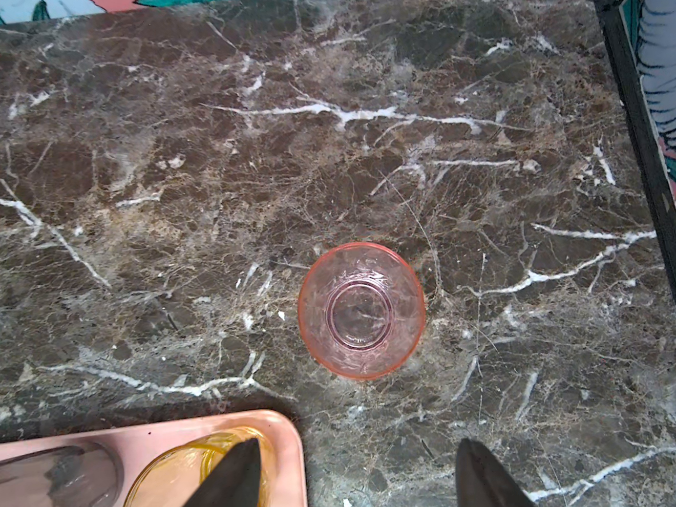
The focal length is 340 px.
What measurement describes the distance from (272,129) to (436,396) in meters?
0.284

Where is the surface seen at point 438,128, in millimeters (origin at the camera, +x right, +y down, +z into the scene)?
(101, -116, 344)

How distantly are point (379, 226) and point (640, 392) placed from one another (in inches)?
10.52

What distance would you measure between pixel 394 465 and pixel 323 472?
0.060 metres

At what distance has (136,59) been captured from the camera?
14.81 inches

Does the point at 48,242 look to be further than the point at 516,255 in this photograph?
Yes

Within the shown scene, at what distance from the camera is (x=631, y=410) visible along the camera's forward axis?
28.3 cm

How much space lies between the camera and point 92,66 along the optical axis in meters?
0.377

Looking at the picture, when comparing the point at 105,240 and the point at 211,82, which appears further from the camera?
the point at 211,82

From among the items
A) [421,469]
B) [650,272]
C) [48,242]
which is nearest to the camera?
[421,469]

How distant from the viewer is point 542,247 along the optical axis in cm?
31.6

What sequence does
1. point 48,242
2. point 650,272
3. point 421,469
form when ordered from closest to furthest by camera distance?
point 421,469 → point 650,272 → point 48,242

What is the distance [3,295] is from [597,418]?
1.783 feet

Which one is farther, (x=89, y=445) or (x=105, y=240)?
(x=105, y=240)

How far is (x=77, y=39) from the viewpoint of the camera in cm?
38.4

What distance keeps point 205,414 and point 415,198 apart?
26.4 centimetres

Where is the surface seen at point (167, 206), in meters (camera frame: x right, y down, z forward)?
(-0.163, -0.042, 0.343)

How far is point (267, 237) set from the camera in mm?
331

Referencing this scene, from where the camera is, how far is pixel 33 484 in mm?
217

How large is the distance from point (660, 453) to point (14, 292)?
590 millimetres

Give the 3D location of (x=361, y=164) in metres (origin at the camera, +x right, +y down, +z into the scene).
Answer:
(0.024, -0.081, 0.341)

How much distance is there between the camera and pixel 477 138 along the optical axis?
13.40 inches

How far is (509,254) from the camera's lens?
31.6 centimetres
